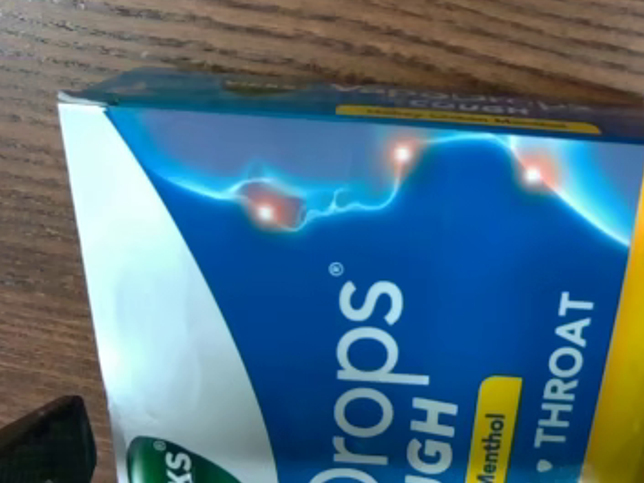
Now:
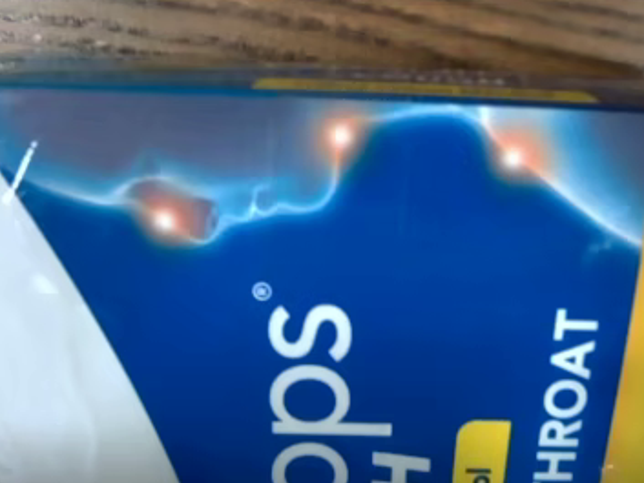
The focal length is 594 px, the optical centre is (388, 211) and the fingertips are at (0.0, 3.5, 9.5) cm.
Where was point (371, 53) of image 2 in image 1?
[418, 76]
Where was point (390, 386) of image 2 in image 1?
[431, 345]
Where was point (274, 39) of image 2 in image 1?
[339, 62]
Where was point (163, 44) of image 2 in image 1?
[247, 63]
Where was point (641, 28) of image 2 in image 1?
out of view
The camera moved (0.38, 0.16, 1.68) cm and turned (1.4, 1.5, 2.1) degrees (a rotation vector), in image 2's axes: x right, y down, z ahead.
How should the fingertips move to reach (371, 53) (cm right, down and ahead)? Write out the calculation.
Same point in image 1: (418, 76)
Lens distortion: small
Corrected for the turn = (418, 76) rotated by (-1.4, -1.5, -2.1) degrees = (398, 91)
Shift in y = 91 - 53 = 38 px
Pixels from centre = 91 - 211 = -120 px
Depth = (focal length * move down - pixels from centre * move ahead) / shift = (594 * 0.16 - (-120) * 1.68) / 38 = (95.04 - (-201.6)) / 38 = 296.64 / 38 = 7.8 cm
Right of the camera = (x - centre x) * depth / focal length = (371 - 388) * 7.8 / 594 = -0.2 cm
Down from the camera = (y - centre y) * depth / focal length = (53 - 211) * 7.8 / 594 = -2.1 cm
Offset = (right, down, depth) - fingertips = (-0.2, -2.1, 7.8) - (0.0, 3.5, 9.5) = (-0.2, -5.6, -1.7) cm
If I closed now, would that point be between the fingertips? no
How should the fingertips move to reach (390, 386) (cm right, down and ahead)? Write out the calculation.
Same point in image 1: (431, 345)
Lens distortion: small
Corrected for the turn = (431, 345) rotated by (-1.4, -1.5, -2.1) degrees = (421, 359)
Shift in x = 421 - 390 = 31 px
Pixels from centre = 421 - 388 = 33 px
Depth = (focal length * move right - pixels from centre * move ahead) / shift = (594 * 0.38 - 33 * 1.68) / 31 = (225.72 - 55.44) / 31 = 170.28 / 31 = 5.5 cm
Right of the camera = (x - centre x) * depth / focal length = (390 - 388) * 5.5 / 594 = 0.0 cm
Down from the camera = (y - centre y) * depth / focal length = (386 - 211) * 5.5 / 594 = 1.6 cm
Offset = (right, down, depth) - fingertips = (0.0, 1.6, 5.5) - (0.0, 3.5, 9.5) = (0.0, -1.9, -4.0) cm
If I closed now, would that point be between the fingertips? no
